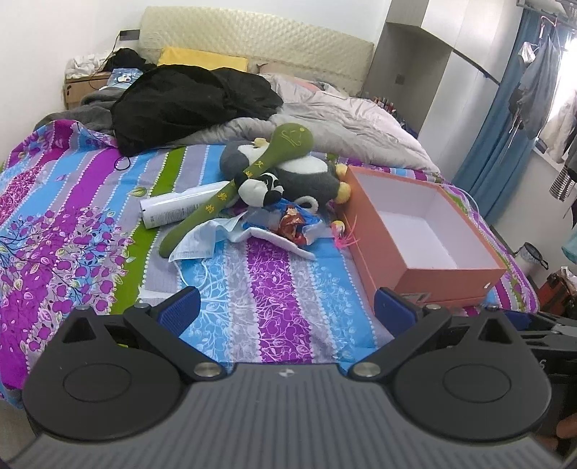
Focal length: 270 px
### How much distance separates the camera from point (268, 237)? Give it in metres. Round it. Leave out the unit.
0.5

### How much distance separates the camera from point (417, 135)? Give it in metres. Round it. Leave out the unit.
1.9

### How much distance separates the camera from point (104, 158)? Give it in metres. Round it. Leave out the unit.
0.6

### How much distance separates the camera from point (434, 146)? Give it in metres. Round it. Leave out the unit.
2.0

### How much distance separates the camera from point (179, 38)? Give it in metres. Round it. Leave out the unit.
1.5

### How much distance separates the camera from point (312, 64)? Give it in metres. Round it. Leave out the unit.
1.8

